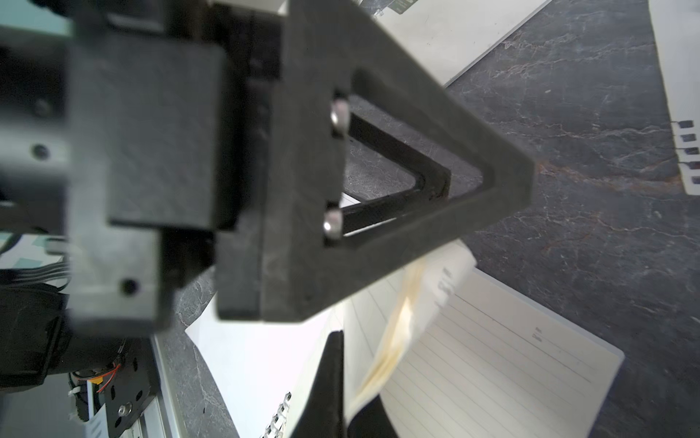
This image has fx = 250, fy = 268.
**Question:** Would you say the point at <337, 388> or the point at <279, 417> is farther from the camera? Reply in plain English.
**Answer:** It would be the point at <279, 417>.

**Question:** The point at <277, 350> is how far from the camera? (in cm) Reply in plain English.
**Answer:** Looks like 22.8 centimeters.

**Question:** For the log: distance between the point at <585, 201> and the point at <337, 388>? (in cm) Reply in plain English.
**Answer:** ~20.6 centimeters

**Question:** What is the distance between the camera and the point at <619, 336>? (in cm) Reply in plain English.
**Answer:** Estimated at 14.2 centimeters.

